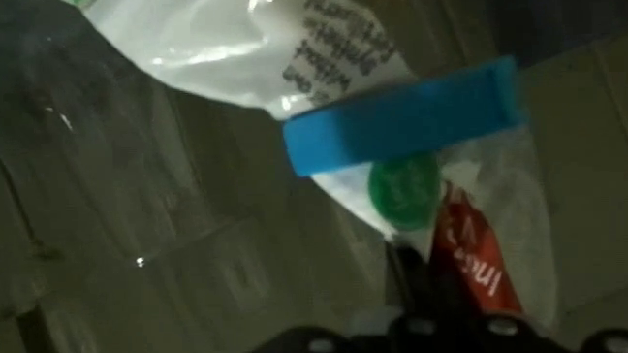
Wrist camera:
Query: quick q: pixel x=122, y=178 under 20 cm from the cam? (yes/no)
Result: no
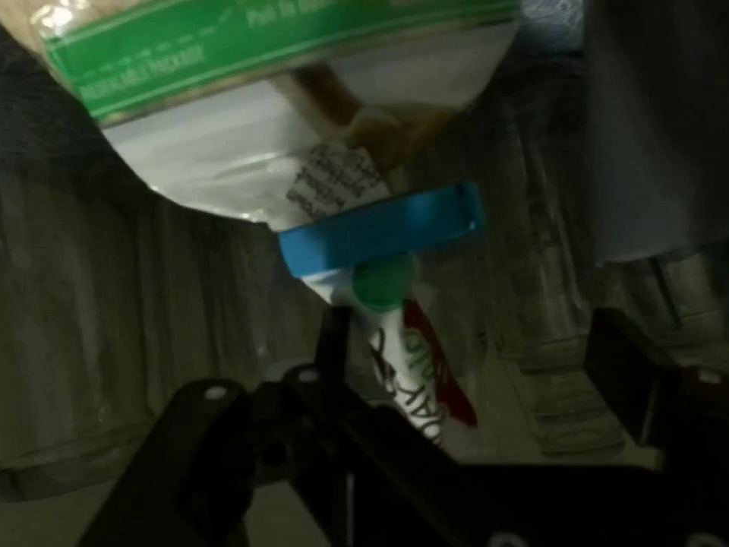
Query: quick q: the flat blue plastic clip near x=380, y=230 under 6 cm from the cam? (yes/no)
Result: no
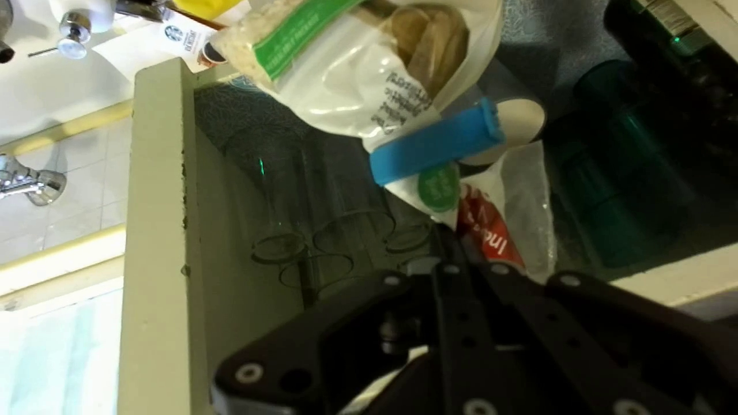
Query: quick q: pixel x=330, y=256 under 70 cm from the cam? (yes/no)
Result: yes
